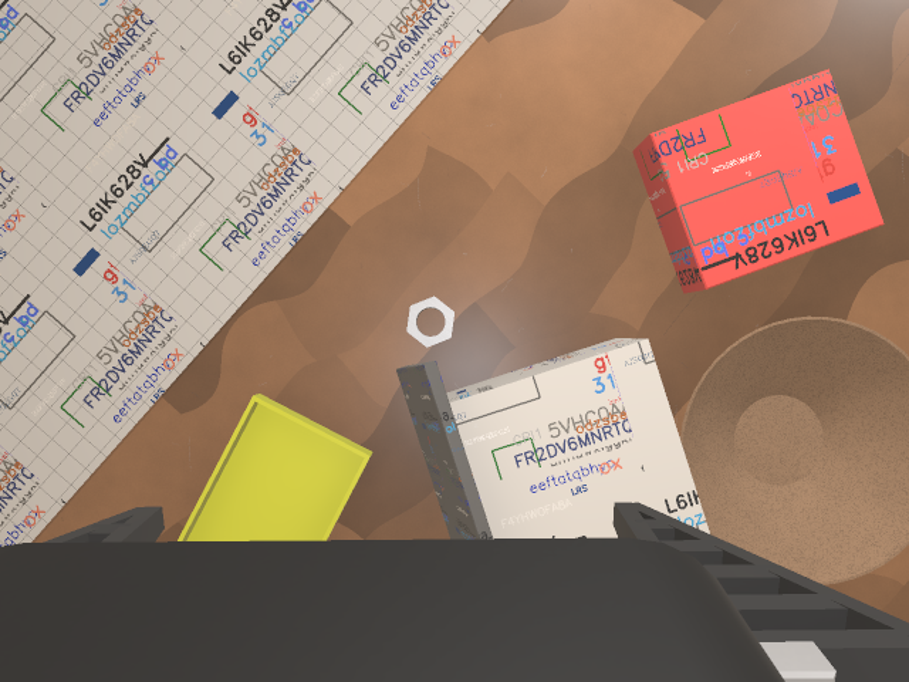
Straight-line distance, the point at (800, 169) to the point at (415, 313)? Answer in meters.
0.22
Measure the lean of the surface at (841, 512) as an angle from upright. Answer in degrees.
51
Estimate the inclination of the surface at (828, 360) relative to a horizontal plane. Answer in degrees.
40
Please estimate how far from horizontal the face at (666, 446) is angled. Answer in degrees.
0
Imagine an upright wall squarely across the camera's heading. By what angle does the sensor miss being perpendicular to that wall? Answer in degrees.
1
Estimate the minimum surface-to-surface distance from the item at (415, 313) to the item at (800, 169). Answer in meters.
0.13
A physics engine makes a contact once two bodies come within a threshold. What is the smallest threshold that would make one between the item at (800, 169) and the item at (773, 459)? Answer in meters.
0.03
